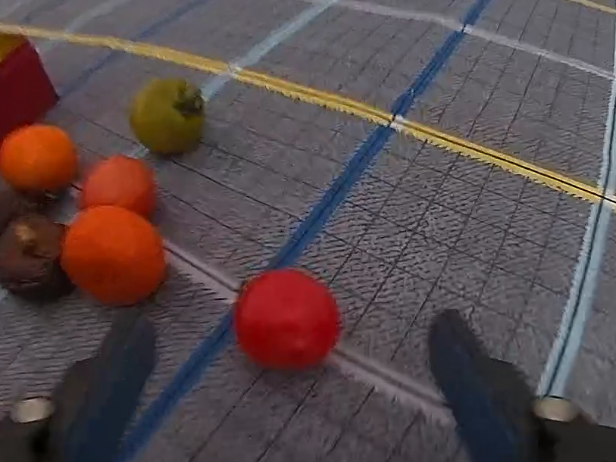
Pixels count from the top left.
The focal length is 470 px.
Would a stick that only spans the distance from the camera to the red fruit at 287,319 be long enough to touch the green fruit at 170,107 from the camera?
No.

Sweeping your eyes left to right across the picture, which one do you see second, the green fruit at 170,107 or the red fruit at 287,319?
The red fruit.

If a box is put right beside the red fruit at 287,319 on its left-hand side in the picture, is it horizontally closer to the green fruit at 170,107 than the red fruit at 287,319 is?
Yes.

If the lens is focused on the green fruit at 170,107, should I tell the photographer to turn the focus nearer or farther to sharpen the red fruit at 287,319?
Nearer.

